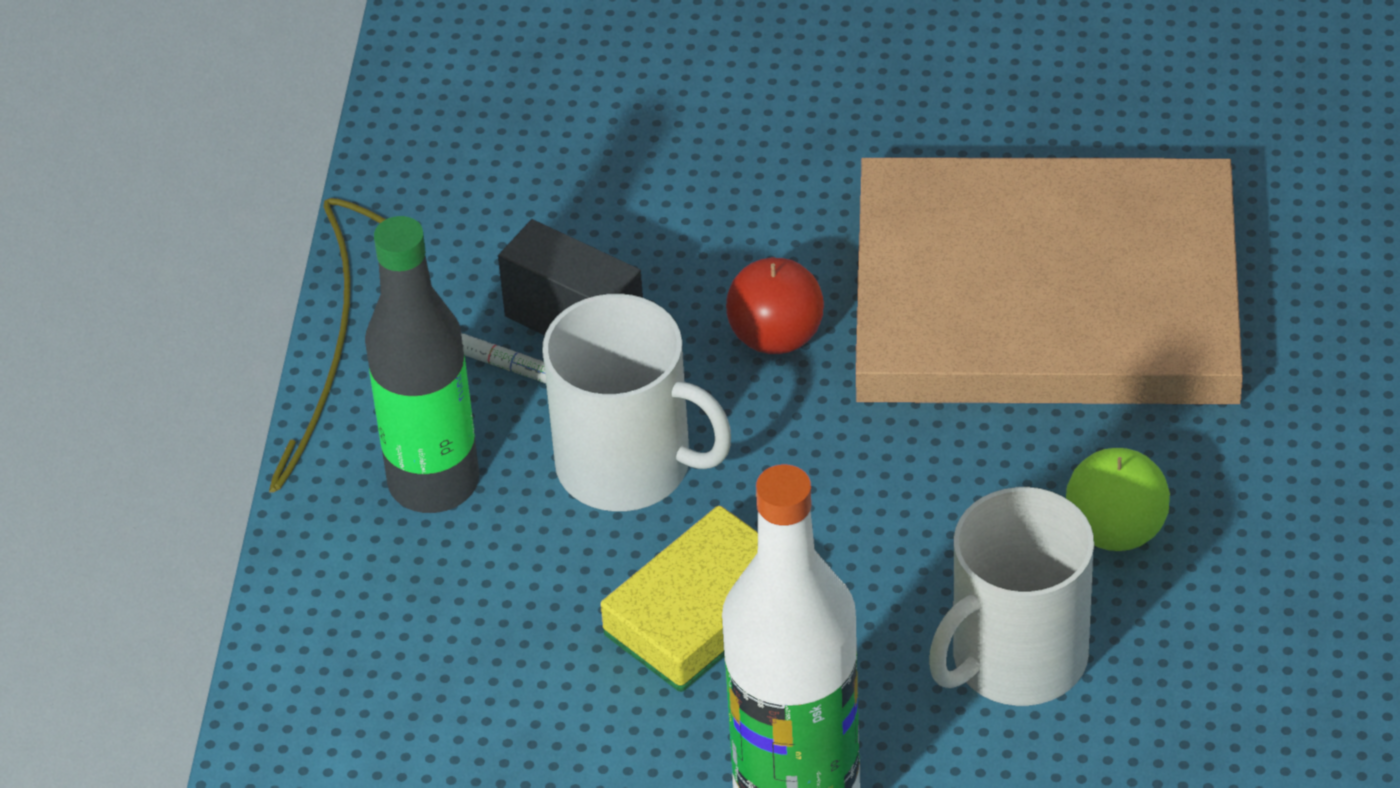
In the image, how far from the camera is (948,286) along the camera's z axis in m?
2.764

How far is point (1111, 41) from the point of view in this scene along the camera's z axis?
9.674 feet

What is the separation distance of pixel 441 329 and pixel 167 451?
125.4cm

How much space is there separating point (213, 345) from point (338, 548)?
122.6 centimetres

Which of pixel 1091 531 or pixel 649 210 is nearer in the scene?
pixel 1091 531

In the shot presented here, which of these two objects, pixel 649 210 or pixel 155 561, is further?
pixel 155 561

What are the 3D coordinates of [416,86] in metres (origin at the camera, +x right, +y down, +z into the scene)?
(-0.199, -0.216, 2.949)

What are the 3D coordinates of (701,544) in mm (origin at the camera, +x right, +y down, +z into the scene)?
(1, 94, 2627)

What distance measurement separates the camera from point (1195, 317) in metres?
2.737

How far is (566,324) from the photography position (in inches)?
104.71

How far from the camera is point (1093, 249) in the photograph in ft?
9.121

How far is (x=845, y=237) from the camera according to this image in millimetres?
2837

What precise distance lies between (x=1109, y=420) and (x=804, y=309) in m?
0.211

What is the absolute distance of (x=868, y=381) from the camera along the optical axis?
2724mm

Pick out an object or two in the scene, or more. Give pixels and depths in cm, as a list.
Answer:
- bottle (419, 378): 259.6 cm
- sponge (682, 600): 259.8 cm

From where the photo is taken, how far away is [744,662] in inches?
93.86

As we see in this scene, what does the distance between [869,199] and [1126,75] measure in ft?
0.760

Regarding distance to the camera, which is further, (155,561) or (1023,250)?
(155,561)
